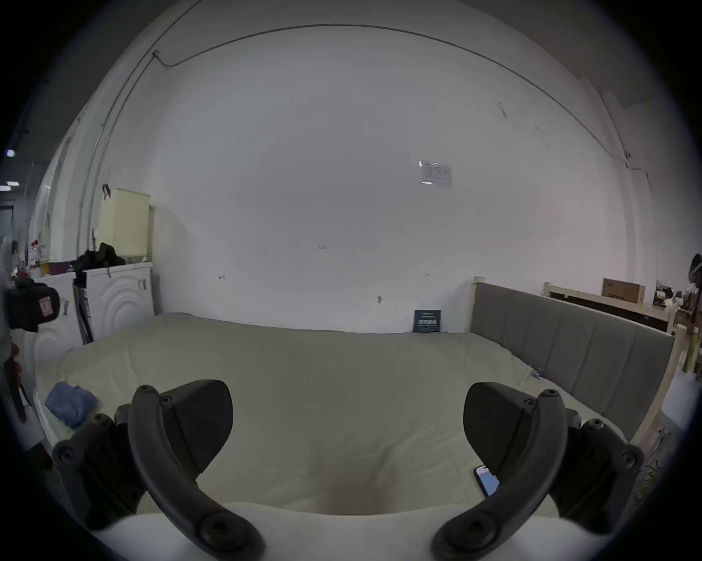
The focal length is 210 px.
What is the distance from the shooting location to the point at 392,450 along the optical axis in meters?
0.357

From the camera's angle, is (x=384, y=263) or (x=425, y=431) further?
(x=384, y=263)

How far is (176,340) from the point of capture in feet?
2.395

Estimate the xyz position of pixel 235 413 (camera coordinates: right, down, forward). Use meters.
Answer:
(-0.306, 0.350, 0.419)

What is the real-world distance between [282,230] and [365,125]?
85.1cm

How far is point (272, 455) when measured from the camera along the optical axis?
0.316 m

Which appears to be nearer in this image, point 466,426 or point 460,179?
point 466,426

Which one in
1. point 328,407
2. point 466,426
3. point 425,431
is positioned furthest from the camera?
point 328,407

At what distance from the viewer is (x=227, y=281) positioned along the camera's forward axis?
115.9 cm

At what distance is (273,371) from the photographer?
26.19 inches

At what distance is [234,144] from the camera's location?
3.435 ft

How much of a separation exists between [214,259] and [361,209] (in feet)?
3.191

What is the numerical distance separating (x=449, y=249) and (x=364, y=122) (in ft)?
3.203

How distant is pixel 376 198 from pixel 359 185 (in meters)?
0.122

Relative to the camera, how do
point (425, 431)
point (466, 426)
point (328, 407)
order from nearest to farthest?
point (466, 426) → point (425, 431) → point (328, 407)

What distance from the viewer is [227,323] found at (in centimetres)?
108.4

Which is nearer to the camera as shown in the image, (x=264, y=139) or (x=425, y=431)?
(x=425, y=431)

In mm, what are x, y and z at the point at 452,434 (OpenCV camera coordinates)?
(251, 381, 383)

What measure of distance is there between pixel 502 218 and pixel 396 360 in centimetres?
121.9

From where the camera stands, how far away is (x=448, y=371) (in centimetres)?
68.9

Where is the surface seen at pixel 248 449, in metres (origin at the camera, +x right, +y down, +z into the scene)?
(-0.225, 0.369, 0.317)

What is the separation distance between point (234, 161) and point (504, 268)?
1972mm

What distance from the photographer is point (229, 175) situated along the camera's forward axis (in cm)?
107.6
